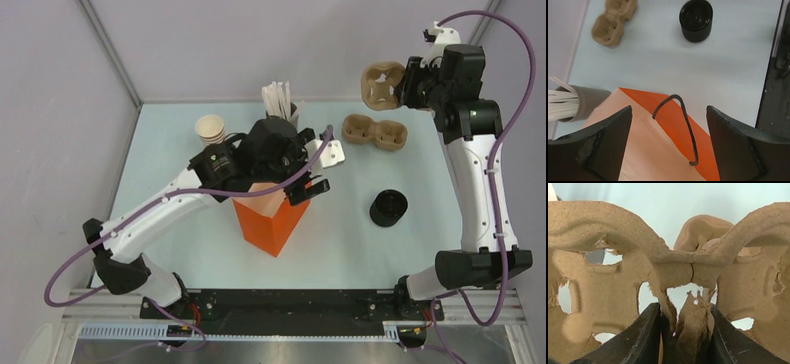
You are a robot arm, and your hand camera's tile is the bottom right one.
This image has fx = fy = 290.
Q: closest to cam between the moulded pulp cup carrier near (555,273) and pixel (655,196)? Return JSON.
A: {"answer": "moulded pulp cup carrier near (555,273)"}
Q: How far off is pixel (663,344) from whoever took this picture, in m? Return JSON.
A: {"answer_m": 0.132}
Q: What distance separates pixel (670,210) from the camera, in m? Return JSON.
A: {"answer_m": 0.598}
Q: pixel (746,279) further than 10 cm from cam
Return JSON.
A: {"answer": true}
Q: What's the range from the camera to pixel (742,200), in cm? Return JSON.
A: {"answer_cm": 57.8}
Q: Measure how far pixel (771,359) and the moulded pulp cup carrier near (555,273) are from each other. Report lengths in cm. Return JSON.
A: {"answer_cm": 13.0}
